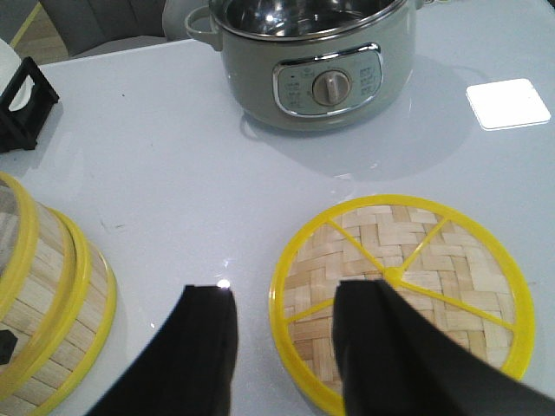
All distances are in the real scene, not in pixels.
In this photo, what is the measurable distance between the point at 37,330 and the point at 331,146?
1.184ft

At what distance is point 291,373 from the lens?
0.350 meters

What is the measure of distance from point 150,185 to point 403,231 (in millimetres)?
312

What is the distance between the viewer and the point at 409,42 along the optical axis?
49.2 centimetres

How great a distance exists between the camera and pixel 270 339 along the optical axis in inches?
15.24

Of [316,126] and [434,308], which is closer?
[434,308]

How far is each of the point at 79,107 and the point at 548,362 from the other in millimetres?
674

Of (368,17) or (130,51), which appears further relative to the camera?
(130,51)

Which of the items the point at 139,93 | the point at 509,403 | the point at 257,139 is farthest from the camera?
the point at 139,93

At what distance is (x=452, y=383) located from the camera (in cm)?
6.7

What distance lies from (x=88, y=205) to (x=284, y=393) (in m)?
0.335

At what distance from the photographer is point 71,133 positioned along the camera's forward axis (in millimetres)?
634

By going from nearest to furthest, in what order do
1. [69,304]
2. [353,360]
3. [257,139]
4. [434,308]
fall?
[353,360]
[434,308]
[69,304]
[257,139]

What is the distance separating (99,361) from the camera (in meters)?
0.399

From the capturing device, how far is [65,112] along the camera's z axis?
0.668 m

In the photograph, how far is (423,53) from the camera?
0.616 meters

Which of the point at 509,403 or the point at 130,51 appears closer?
the point at 509,403

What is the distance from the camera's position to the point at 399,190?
468 millimetres

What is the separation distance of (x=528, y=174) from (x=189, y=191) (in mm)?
377

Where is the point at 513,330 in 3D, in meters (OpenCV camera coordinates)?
(0.187, 0.104, 0.336)

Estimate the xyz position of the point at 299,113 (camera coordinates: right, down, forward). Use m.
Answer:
(0.028, -0.096, 0.487)

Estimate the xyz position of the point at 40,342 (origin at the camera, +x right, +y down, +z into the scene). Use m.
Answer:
(-0.186, 0.115, 0.342)

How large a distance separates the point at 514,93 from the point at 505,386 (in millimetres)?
558
